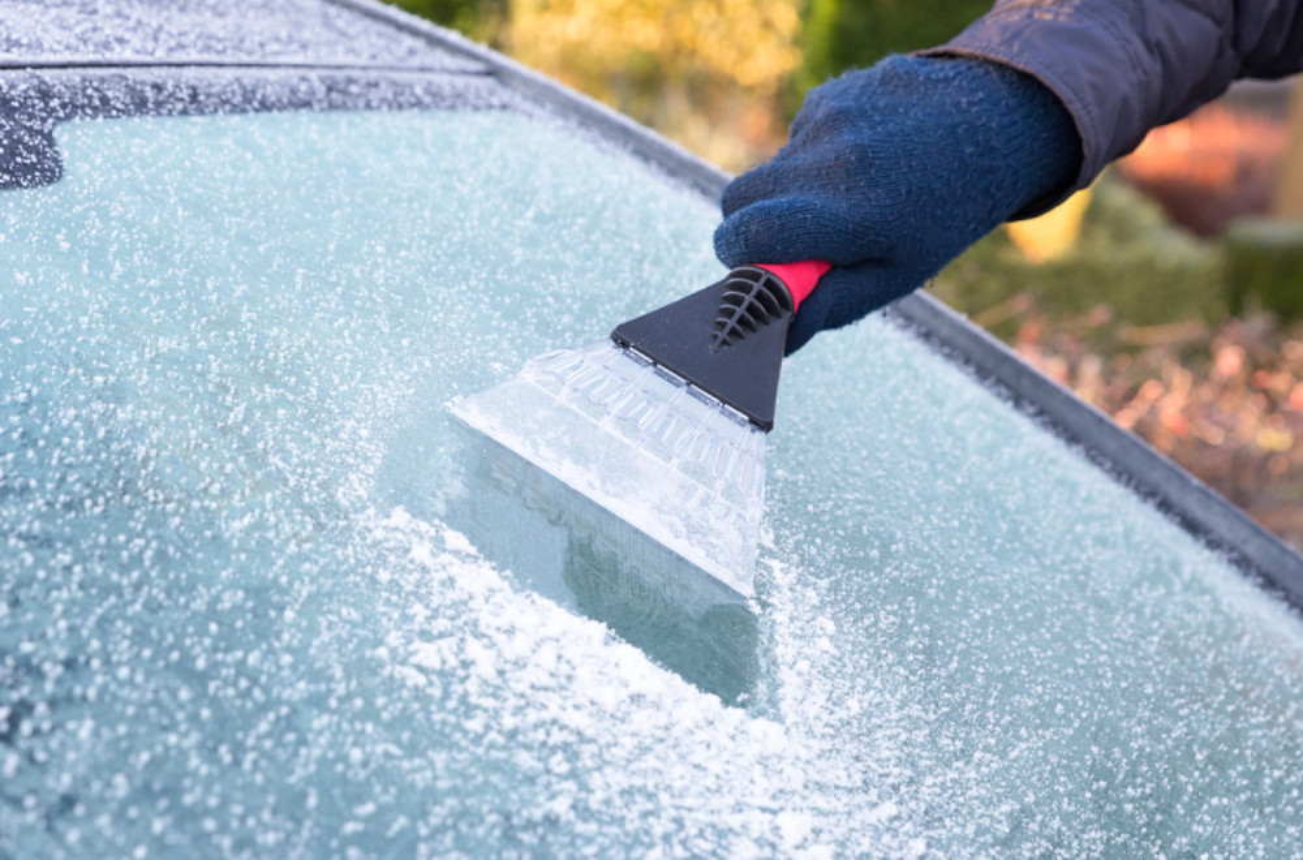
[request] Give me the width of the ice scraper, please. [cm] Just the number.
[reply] 10.0
